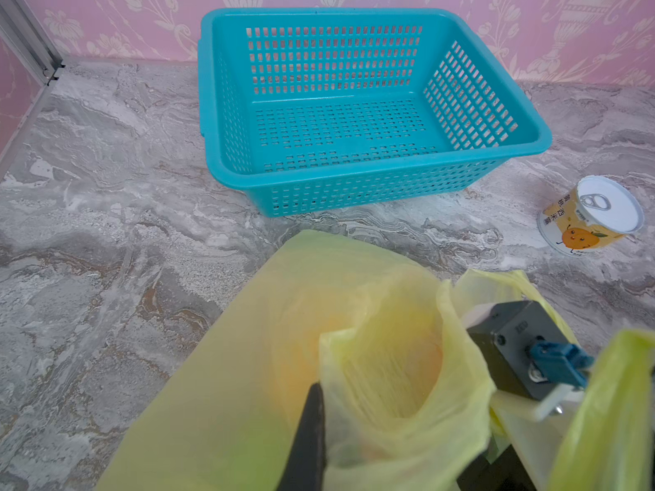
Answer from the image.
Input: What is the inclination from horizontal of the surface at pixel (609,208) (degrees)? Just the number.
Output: 1
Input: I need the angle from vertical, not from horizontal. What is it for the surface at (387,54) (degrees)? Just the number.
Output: 11
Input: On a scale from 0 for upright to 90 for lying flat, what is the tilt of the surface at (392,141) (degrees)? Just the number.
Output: 89
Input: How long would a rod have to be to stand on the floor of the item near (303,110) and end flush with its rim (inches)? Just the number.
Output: 4
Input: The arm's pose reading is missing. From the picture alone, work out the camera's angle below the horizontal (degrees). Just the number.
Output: 62
